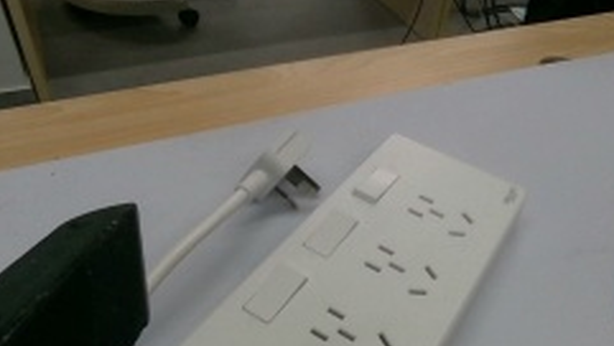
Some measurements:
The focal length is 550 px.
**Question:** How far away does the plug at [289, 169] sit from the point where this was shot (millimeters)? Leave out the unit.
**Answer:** 293

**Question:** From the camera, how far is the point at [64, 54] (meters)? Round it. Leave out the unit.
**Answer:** 1.72

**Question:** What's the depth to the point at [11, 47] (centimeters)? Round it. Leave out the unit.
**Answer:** 135

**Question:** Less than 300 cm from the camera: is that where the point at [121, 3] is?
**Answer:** yes

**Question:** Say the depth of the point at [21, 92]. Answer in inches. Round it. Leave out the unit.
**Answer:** 56

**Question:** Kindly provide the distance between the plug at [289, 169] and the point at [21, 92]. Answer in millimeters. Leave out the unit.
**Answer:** 1347

